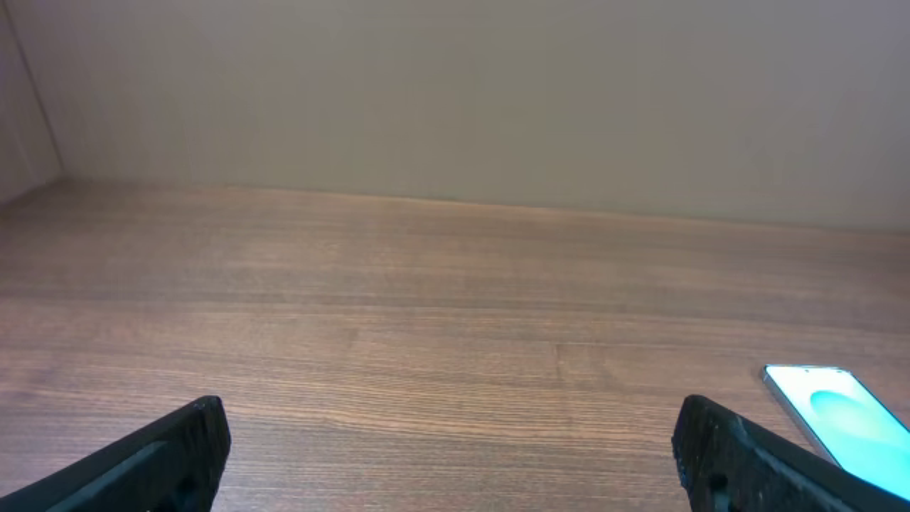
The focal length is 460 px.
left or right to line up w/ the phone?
right
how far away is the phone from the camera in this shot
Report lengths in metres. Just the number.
0.317
